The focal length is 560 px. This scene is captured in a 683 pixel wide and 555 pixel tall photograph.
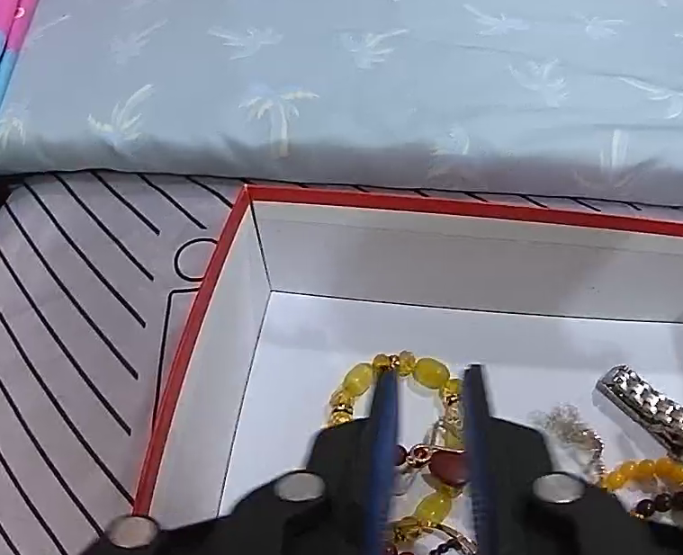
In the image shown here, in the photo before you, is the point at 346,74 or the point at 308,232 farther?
the point at 346,74

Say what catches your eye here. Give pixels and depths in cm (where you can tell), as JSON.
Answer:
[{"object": "red-rimmed white box", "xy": [618, 274], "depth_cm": 21.0}, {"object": "yellow bead bracelet", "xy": [405, 365]}, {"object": "light blue pillow", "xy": [474, 31], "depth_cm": 32.9}, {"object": "silver watch", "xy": [672, 418], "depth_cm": 18.7}]

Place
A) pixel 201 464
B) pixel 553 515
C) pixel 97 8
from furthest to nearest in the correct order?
pixel 97 8
pixel 201 464
pixel 553 515

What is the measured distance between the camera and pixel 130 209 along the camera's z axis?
0.929 ft

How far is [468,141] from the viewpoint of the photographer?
263mm

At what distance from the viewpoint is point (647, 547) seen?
0.060 m

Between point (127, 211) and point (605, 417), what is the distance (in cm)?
25.5

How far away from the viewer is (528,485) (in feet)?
0.269

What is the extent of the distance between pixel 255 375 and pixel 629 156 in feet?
0.703

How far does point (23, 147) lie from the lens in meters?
0.281

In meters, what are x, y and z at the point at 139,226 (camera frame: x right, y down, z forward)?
(-0.107, -0.025, 0.278)

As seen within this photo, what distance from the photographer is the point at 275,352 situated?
234mm

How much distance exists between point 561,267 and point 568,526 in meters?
0.160

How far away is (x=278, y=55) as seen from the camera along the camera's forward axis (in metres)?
0.311

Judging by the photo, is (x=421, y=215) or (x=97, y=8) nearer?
(x=421, y=215)

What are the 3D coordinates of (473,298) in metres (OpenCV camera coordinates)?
(0.057, 0.009, 0.234)

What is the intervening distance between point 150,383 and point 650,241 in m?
0.213

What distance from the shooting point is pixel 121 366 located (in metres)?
0.230
